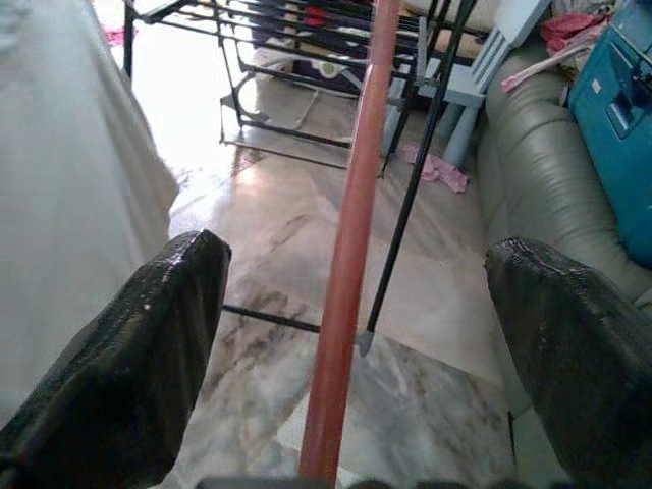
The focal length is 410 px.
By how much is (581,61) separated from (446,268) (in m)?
0.668

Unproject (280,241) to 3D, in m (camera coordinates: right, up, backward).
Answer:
(-0.122, 0.000, -1.116)

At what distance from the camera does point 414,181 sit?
0.759 metres

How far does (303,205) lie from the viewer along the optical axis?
1.231 metres

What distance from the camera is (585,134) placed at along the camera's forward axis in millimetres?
852

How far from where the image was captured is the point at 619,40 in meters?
0.780

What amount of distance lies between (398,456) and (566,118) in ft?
2.656

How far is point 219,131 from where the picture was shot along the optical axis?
4.777ft

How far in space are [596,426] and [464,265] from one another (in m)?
1.118

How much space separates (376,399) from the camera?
2.775 ft

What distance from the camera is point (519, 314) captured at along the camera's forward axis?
87 millimetres

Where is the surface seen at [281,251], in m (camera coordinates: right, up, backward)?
(-0.117, -0.025, -1.095)

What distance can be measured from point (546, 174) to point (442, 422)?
0.541 meters

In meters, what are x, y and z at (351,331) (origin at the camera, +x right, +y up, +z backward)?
(0.008, -0.027, -0.125)

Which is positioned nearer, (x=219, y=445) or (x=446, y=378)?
(x=219, y=445)

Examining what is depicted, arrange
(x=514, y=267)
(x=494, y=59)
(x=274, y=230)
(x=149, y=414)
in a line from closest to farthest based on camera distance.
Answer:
(x=149, y=414) < (x=514, y=267) < (x=274, y=230) < (x=494, y=59)

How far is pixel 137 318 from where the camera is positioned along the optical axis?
6.3cm

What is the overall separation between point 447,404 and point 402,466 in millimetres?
161

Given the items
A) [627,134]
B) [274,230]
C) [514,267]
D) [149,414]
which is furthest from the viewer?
[274,230]

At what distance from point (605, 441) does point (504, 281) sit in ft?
0.123

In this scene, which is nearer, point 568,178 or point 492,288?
point 492,288

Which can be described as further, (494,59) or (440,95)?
(494,59)

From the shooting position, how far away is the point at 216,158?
4.409ft
